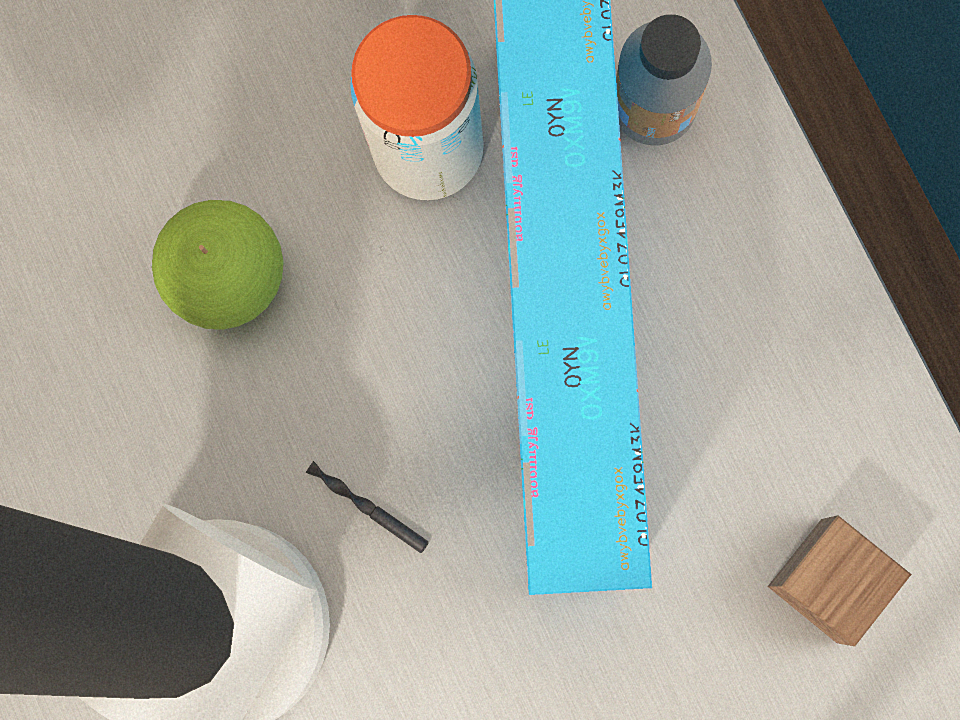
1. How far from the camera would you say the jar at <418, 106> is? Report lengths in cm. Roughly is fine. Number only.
73
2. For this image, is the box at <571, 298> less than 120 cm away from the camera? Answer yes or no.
Yes
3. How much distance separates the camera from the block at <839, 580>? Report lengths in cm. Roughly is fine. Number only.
77
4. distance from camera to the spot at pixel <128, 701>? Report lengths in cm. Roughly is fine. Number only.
69
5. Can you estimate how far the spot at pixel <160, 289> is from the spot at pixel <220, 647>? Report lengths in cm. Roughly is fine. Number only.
21
